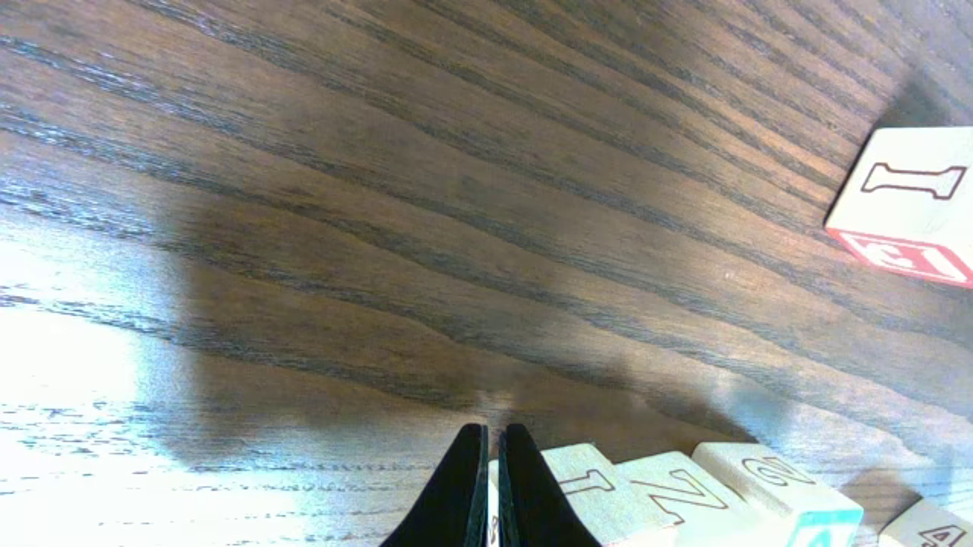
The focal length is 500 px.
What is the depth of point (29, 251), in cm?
7.0
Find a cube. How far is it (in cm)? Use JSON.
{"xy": [928, 521], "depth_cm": 19.6}
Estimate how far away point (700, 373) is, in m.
0.13
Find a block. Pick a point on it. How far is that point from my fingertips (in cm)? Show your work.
Where the fingertips would meet: pixel (485, 449), depth ≈ 9.5 cm
Block: pixel (900, 219), depth ≈ 12.1 cm
Ahead = object depth - fingertip depth = 12.1 - 9.5 = 2.6 cm
Right of the fingertips ≈ 10.2 cm
Down from the fingertips ≈ -4.7 cm
Straight-line distance = √(ahead² + right² + down²) = √(2.6² + 10.2² + (-4.7)²) = 11.5 cm
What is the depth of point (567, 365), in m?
0.11
